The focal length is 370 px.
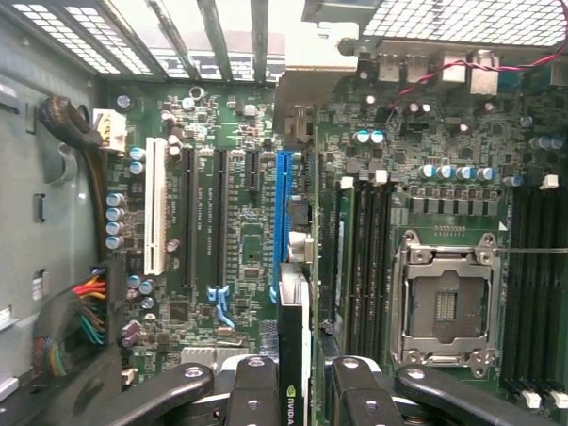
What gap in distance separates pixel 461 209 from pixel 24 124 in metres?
0.25

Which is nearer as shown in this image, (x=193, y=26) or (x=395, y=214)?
(x=193, y=26)

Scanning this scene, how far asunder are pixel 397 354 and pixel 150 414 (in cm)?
21.1

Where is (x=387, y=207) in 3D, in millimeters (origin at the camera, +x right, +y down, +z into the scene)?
(69, -3, 246)

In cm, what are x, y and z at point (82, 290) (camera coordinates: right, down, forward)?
(-11.1, 4.3, 20.1)

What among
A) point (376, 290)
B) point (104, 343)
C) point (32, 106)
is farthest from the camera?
point (376, 290)

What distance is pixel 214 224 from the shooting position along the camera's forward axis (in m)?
0.24

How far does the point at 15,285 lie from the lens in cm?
16.5

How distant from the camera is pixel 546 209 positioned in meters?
0.25

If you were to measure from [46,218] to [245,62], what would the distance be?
0.13 m

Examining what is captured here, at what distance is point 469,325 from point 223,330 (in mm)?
170

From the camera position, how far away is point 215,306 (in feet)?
0.81

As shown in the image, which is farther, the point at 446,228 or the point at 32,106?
the point at 446,228

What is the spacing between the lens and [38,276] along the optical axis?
0.18 meters

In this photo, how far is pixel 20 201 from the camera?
168 mm

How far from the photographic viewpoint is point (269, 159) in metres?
0.24

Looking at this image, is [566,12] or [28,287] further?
[28,287]

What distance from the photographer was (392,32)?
0.672 feet

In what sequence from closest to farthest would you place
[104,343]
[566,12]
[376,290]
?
[566,12] → [104,343] → [376,290]

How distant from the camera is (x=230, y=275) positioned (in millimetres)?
247

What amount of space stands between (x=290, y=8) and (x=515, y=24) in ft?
0.41

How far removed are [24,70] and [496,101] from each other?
27.7 cm

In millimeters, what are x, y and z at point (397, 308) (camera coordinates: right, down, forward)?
(75, 63, 244)
